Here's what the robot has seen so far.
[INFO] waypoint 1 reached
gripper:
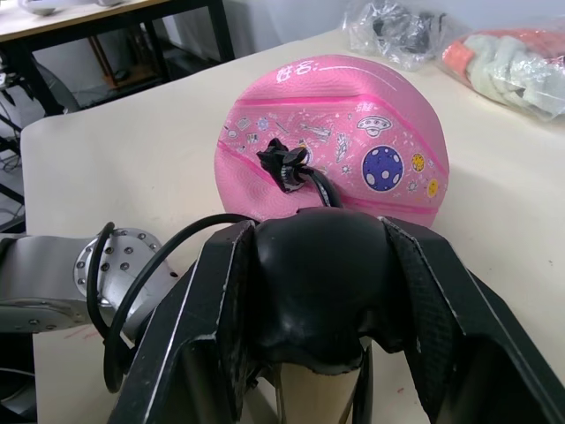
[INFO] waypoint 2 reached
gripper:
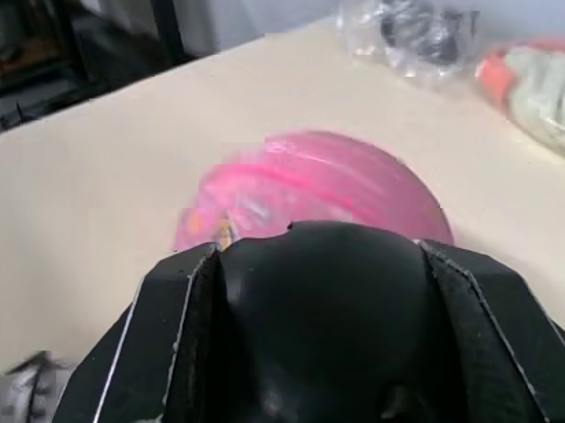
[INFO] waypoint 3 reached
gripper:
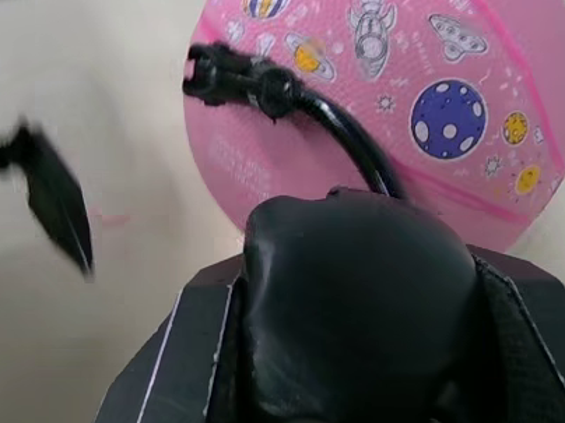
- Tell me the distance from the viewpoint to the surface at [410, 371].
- 6.9 cm, roughly.
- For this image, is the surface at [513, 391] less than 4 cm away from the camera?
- Nope.
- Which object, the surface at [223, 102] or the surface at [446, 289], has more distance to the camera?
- That would be the surface at [223, 102].
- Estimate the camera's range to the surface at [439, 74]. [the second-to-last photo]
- 68.0 cm or so.
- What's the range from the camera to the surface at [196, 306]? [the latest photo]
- The surface at [196, 306] sits about 7.2 cm away.
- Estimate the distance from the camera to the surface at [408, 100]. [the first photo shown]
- The depth is 22.4 cm.
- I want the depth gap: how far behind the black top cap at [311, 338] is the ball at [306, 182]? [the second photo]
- Looks like 20.6 cm.
